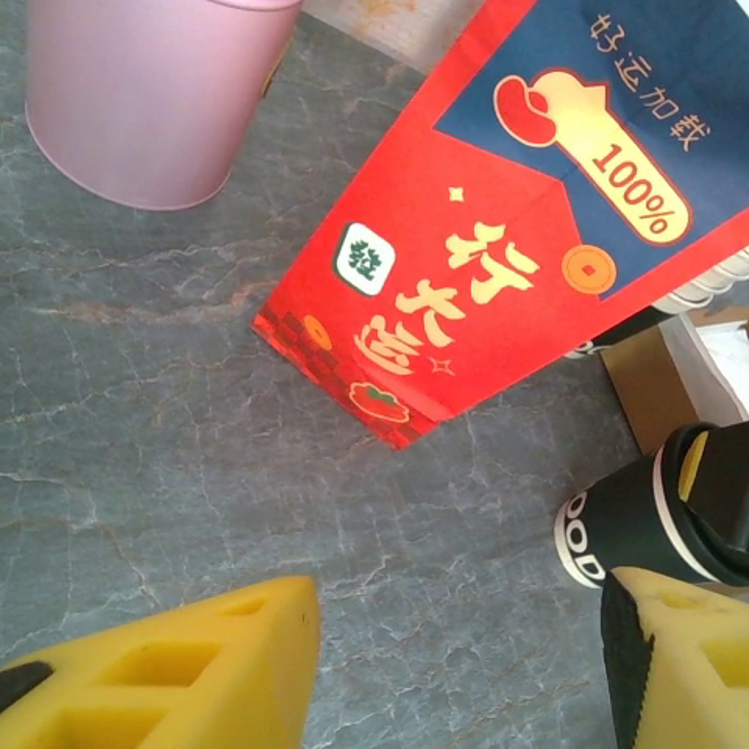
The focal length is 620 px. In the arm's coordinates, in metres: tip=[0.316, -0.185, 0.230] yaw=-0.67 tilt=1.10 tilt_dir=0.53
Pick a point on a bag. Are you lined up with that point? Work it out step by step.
Bag: pixel (475, 266)
Where the gripper would land if lowered vertically: (156, 683)
Offset right in the image ≈ 0.057 m
Offset up in the image ≈ 0.142 m
Image right, in the arm's axes = (cos(yaw), sin(yaw)) = (cos(-0.67), sin(-0.67)) = (0.784, -0.621)
Image up, in the arm's axes = (-sin(yaw), cos(yaw)) = (0.621, 0.784)
Move = offset right × image right + offset up × image up = 0.057 × (0.784, -0.621) + 0.142 × (0.621, 0.784) = (0.133, 0.076) m
Target = tip + move = (0.316, -0.185) + (0.133, 0.076) = (0.449, -0.109) m
Length of the move = √(0.133² + 0.076²) = 0.153 m
Lined up (within 0.02 m)? 0.153 ≥ 0.02, so no
